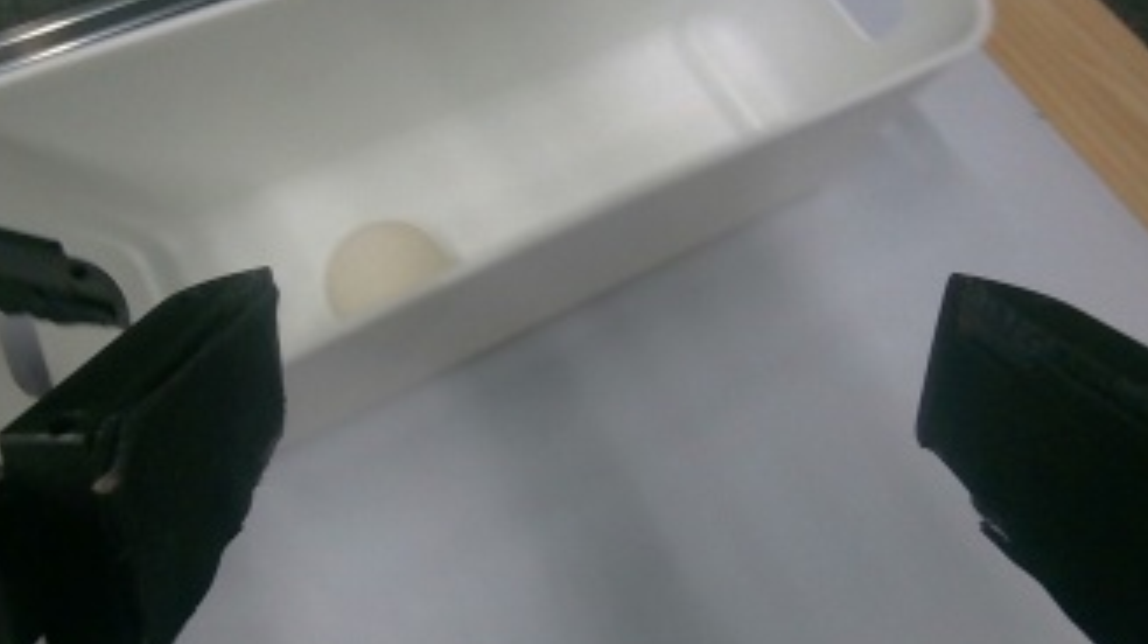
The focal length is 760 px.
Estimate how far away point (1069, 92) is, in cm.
34.7
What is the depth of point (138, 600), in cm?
6.3
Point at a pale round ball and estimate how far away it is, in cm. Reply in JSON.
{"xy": [379, 271], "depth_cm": 27.1}
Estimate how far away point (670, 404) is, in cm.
26.1
